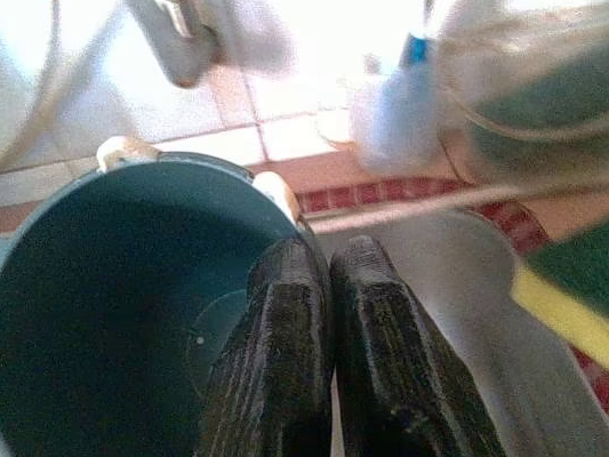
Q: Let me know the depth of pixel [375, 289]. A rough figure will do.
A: 3 inches
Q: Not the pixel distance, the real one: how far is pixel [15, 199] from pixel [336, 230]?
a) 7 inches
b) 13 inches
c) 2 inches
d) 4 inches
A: b
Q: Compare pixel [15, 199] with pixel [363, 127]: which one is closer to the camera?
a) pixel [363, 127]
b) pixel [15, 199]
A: a
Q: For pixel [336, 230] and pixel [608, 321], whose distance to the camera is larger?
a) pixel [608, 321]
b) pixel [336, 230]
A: b
